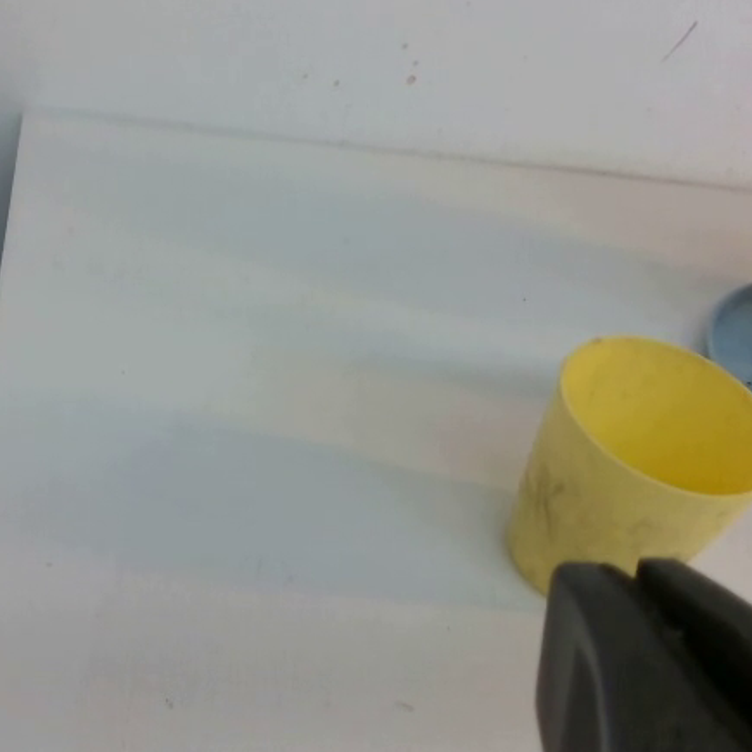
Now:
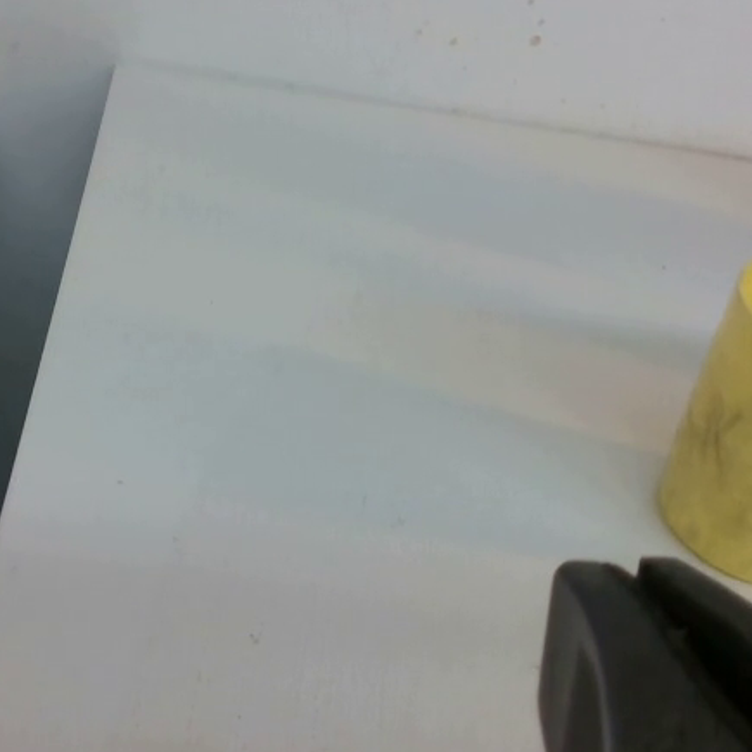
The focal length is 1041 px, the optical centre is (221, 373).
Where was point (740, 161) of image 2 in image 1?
[600, 180]
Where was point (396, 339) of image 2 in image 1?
[288, 395]
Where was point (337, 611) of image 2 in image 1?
[238, 668]
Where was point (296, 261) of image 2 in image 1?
[198, 321]
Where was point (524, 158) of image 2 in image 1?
[405, 191]
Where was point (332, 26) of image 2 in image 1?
[225, 74]
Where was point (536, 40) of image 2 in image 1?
[412, 82]
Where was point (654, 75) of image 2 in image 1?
[520, 108]
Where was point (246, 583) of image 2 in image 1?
[161, 649]
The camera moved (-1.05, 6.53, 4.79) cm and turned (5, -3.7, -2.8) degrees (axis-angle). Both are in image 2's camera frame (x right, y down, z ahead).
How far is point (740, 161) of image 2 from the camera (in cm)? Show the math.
Match in image 1: (600, 180)
Lens distortion: small
Without the rotation = (600, 180) rotated by (-5, 3.7, 2.8) degrees = (680, 289)
Parallax in y = 289 - 161 = 128 px
Pixels from centre = 289 - 373 = -84 px
Depth = (focal length * move down - pixels from centre * move ahead) / parallax = (1041 * 6.53 - (-84) * 4.79) / 128 = (6797.73 - (-402.36)) / 128 = 7200.09 / 128 = 56.3 cm
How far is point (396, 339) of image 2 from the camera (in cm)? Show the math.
Match in image 1: (288, 395)
Lens distortion: small
Without the rotation = (288, 395) rotated by (-5, 3.7, 2.8) degrees = (353, 492)
Parallax in y = 492 - 339 = 153 px
Pixels from centre = 492 - 373 = 119 px
Depth = (focal length * move down - pixels from centre * move ahead) / parallax = (1041 * 6.53 - 119 * 4.79) / 153 = (6797.73 - 570.01) / 153 = 6227.72 / 153 = 40.7 cm
